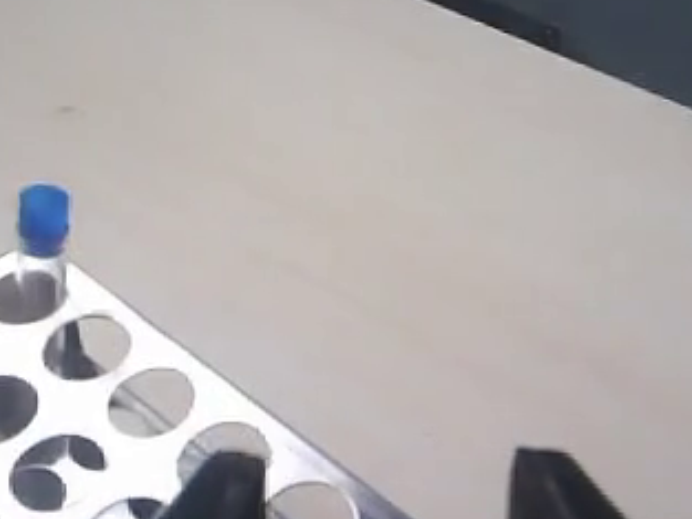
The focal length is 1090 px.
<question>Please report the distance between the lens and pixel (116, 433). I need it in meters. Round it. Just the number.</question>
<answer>0.26</answer>
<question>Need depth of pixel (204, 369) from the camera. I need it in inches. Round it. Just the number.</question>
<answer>11</answer>
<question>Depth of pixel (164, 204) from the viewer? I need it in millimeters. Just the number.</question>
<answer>465</answer>
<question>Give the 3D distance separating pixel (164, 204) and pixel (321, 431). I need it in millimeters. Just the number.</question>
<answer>145</answer>
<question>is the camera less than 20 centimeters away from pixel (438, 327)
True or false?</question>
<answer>False</answer>
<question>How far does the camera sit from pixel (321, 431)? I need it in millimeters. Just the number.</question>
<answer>366</answer>
